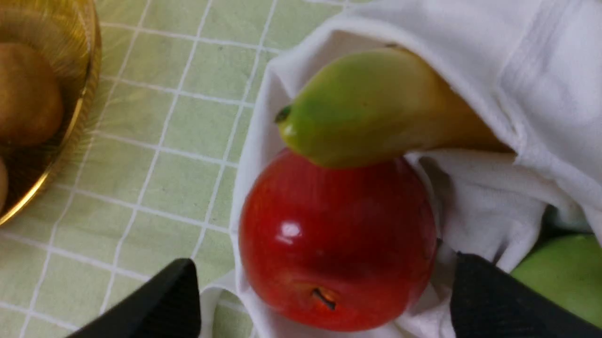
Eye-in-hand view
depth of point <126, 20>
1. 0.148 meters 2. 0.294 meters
2
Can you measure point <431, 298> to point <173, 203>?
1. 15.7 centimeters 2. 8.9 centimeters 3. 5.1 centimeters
1
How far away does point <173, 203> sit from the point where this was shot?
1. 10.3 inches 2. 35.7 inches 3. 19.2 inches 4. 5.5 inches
1
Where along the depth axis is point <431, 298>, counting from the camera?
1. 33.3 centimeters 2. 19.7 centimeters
2
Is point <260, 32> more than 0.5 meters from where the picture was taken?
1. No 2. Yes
1
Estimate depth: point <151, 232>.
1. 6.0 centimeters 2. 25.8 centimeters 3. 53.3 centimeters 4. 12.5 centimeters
2
